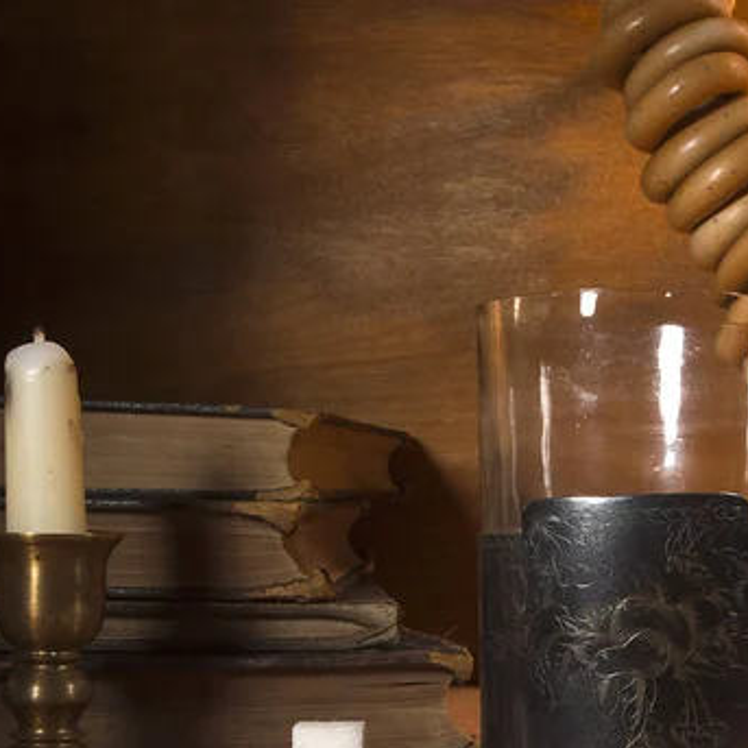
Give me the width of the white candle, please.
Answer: The white candle: about 1.7cm.
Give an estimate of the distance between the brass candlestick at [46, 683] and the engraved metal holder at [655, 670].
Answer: I get 14.4cm.
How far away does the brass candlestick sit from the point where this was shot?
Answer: Looks like 62.8cm.
